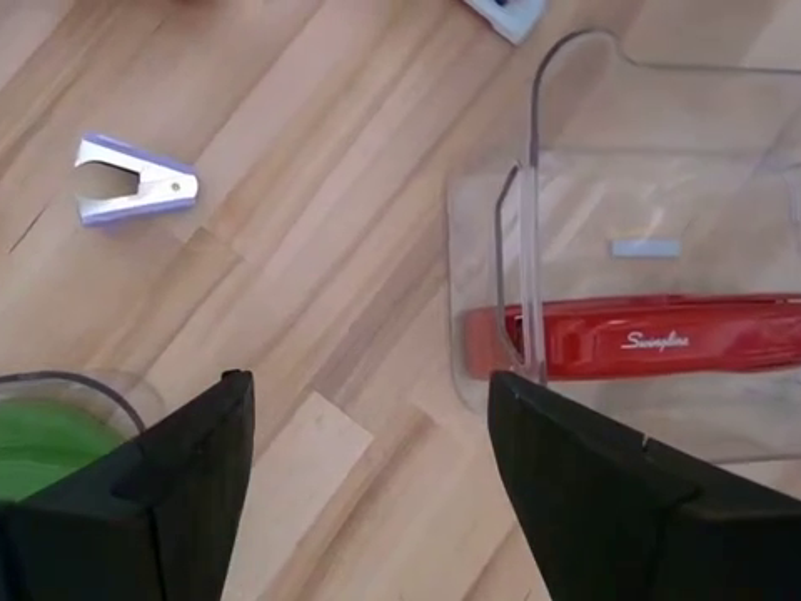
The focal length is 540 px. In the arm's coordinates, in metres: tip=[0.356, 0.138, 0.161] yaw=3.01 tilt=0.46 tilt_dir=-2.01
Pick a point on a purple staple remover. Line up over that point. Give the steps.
Purple staple remover: at (167, 189)
Going straight down, the gripper lands at: (297, 373)
Gap right in the picture ≈ -0.064 m
Gap up in the picture ≈ 0.086 m
Picture right, in the arm's axes = (cos(yaw), sin(yaw)) = (cos(3.01), sin(3.01)) = (-0.991, 0.131)
Picture up, in the arm's axes = (-sin(yaw), cos(yaw)) = (-0.131, -0.991)
Move = gap right × picture right + gap up × picture up = -0.064 × (-0.991, 0.131) + 0.086 × (-0.131, -0.991) = (0.052, -0.094) m
Goal = tip + move = (0.356, 0.138) + (0.052, -0.094) = (0.408, 0.044) m
Distance to move = √(0.052² + (-0.094)²) = 0.107 m
Already lined up (within 0.02 m)? 0.107 ≥ 0.02, so no
